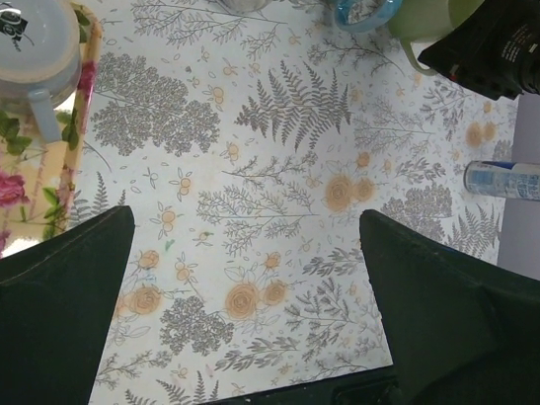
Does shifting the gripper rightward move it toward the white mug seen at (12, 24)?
No
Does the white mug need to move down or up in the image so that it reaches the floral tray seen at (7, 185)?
Down
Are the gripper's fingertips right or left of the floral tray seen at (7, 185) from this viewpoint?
Right
